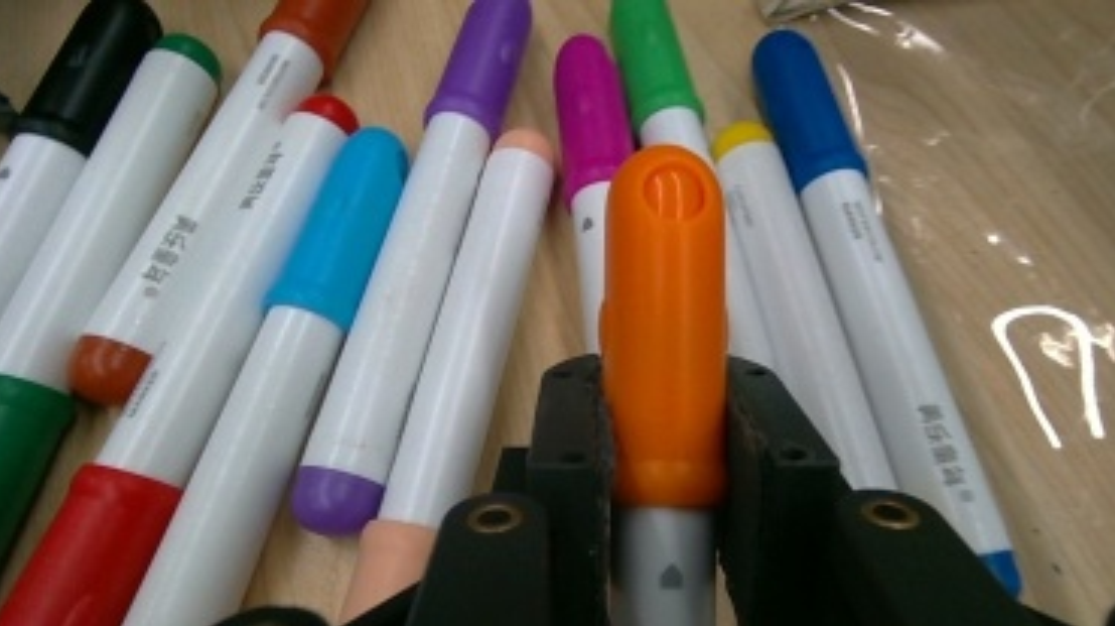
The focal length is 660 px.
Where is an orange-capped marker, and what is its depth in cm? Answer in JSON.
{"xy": [666, 216], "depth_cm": 8.6}
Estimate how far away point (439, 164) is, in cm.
13.5
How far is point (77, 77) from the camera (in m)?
0.137
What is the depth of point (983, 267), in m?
0.148
